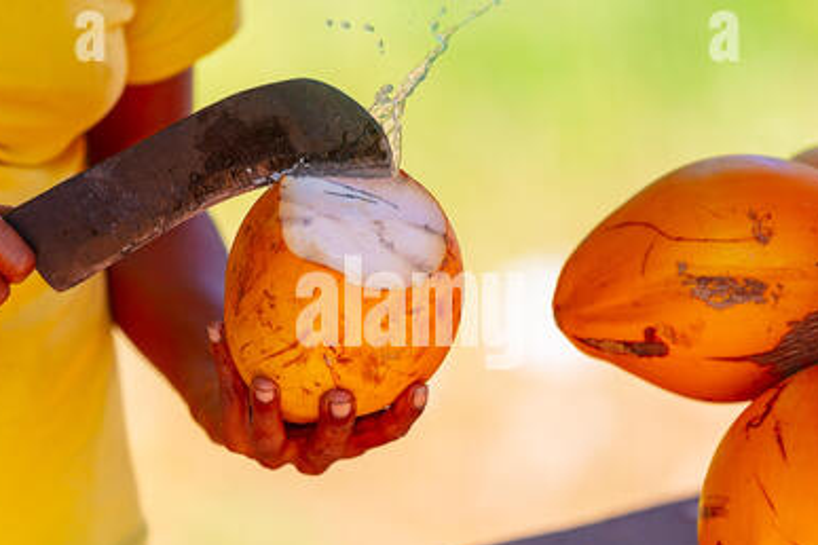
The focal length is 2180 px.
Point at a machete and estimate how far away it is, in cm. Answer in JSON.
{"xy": [199, 174], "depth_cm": 154.7}
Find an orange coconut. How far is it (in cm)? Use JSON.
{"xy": [719, 279], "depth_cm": 155.2}
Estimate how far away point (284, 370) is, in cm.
155.6
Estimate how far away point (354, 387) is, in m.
1.569
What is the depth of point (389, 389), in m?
1.586
